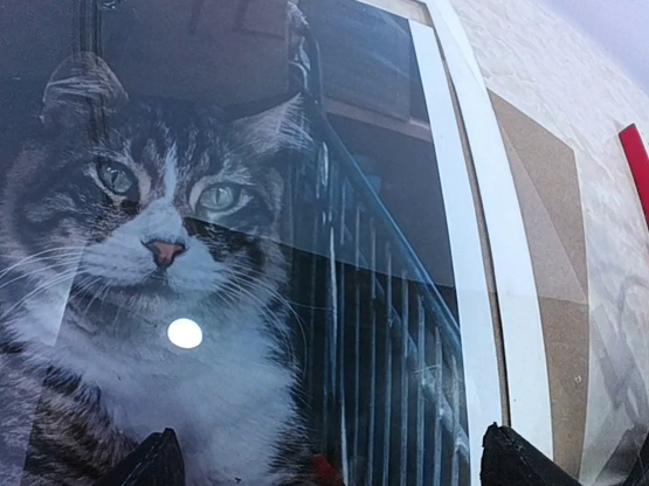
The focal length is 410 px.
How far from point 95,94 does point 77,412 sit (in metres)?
0.104

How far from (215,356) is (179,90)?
3.68 inches

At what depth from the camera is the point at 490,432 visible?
91mm

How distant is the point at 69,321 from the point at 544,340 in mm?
179

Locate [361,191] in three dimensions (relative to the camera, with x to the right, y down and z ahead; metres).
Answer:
(0.014, -0.019, 0.150)

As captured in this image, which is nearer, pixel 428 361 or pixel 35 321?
pixel 35 321

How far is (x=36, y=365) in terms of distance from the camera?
89 millimetres

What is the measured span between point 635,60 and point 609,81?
0.416ft

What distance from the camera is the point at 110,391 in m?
0.095

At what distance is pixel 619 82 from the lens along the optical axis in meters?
0.355

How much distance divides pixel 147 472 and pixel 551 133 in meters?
0.260

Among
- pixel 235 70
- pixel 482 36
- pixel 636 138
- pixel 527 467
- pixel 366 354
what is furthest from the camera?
pixel 636 138

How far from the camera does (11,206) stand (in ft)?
0.328

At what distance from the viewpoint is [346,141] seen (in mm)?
155

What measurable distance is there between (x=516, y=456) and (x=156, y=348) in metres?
0.094

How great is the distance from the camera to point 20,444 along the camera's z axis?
0.080 m

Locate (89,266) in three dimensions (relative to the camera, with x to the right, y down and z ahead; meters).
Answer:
(-0.067, 0.007, 0.105)

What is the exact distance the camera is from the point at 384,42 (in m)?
0.190

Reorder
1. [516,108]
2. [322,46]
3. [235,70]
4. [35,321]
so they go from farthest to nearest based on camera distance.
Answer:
[516,108], [322,46], [235,70], [35,321]

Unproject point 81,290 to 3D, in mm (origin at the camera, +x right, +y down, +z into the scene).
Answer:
(-68, 13, 102)

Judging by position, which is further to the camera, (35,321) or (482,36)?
(482,36)

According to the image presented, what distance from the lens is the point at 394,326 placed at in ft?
0.441

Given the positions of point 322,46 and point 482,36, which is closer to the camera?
point 322,46
